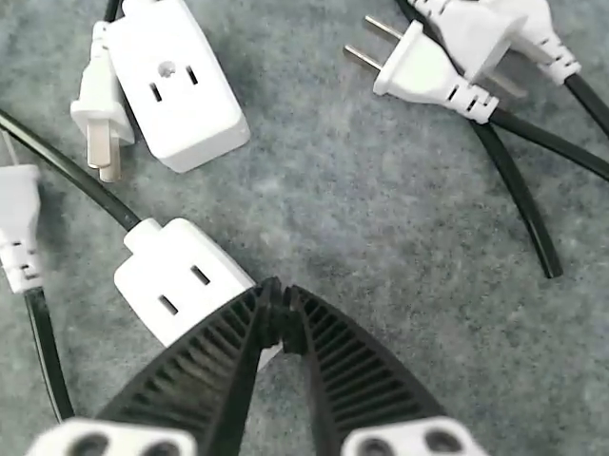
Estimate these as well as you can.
Work out how far the point at (77, 166) is from the camera's viewpoint. Answer in a sentence.
Measured from the camera, the point at (77, 166) is 6 in away.

Measure the straight-line distance from the point at (77, 166) to the point at (359, 102). Answer in a sentence.
The 3D distance between the point at (77, 166) and the point at (359, 102) comes to 4 in.

Give the depth of the point at (564, 427) relative to the camera. Answer in a sentence.
The point at (564, 427) sits 5 in from the camera.

Estimate the distance between the camera and the point at (47, 215). Answer in a sentence.
The point at (47, 215) has a depth from the camera of 6 in.

Need depth of the point at (154, 338) from the camera. Answer in a sentence.
Relative to the camera, the point at (154, 338) sits at a depth of 5 in.

